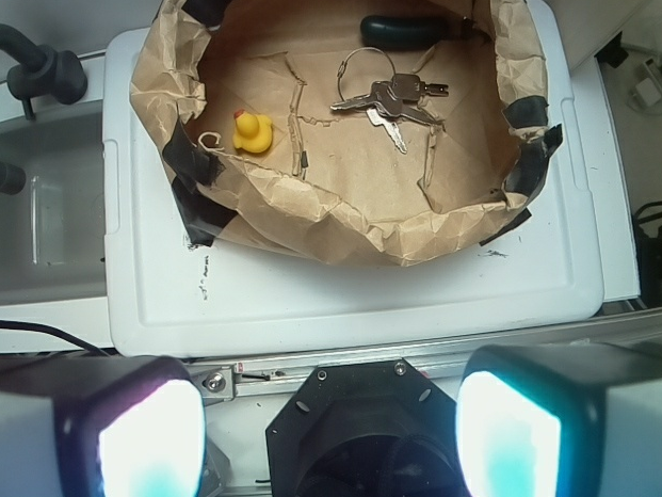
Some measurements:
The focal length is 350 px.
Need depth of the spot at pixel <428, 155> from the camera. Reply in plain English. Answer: Around 302 mm.
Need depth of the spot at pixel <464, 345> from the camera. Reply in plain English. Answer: Around 308 mm.
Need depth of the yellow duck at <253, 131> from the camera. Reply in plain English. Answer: Around 285 mm.
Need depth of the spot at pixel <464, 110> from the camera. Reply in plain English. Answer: Around 301 mm.
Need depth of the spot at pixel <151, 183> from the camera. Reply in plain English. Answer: Around 315 mm.
